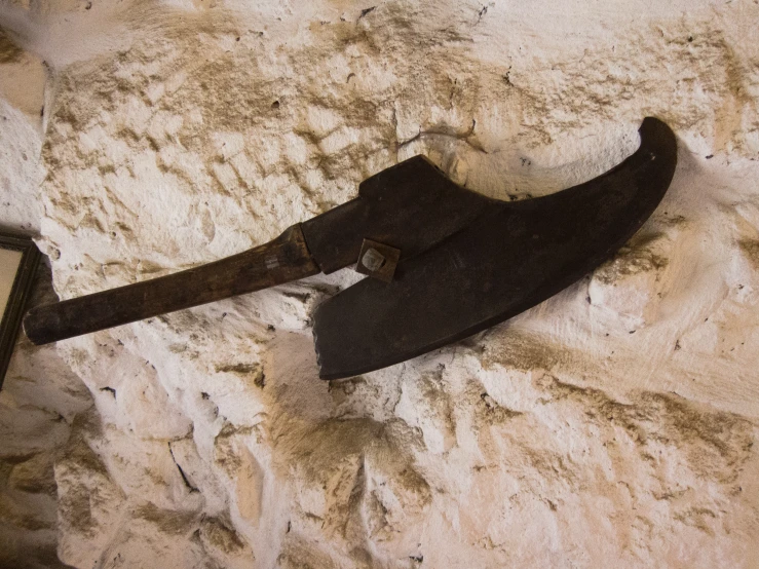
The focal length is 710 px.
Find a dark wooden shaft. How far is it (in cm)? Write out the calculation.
Position in the image: (176, 290)
Opposite edges: (26, 331), (309, 255)
Apparent span = sqrt((309 - 26)^2 + (331 - 255)^2) = 293 px
Physical span: about 29.3 cm
Distance = focal length * physical span / apparent span = 710 * 29.3 / 293 = 71.0 cm
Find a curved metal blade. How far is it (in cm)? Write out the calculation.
Position in the image: (495, 266)
Opposite edges: (319, 362), (674, 167)
Apparent span = sqrt((674 - 319)^2 + (362 - 167)^2) = 405 px
Physical span: about 37.1 cm
Distance = focal length * physical span / apparent span = 710 * 37.1 / 405 = 65.0 cm
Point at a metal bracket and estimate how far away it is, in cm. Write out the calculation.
Position in the image: (378, 260)
Opposite edges: (358, 254), (395, 266)
Apparent span = sqrt((395 - 358)^2 + (266 - 254)^2) = 39 px
Physical span: about 3.6 cm
Distance = focal length * physical span / apparent span = 710 * 3.6 / 39 = 65.5 cm
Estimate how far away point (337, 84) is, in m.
0.753
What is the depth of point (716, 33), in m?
0.633
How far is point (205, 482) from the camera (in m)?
0.841
